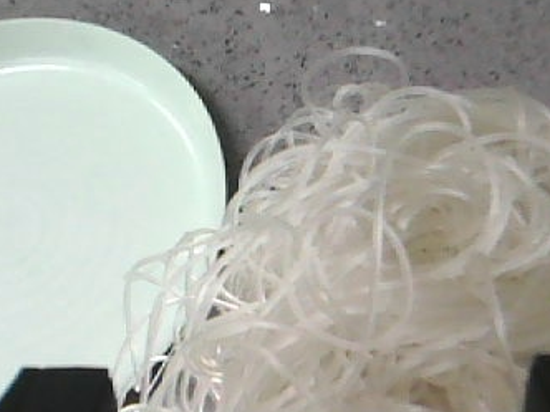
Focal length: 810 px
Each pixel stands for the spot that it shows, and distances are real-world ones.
how far away is the point at (173, 80) from the point at (186, 156) Straight line: 3.3 cm.
Can you tell how far the point at (186, 156) is from the camera? The depth is 32.8 cm.
camera to the point at (310, 404) distance pls Roughly 19.9 cm.
ok so the point at (497, 196) and the point at (7, 164), which one is further away from the camera in this shot Probably the point at (7, 164).
How far is the point at (481, 338) from where the picture was taken? Around 20.3 cm.
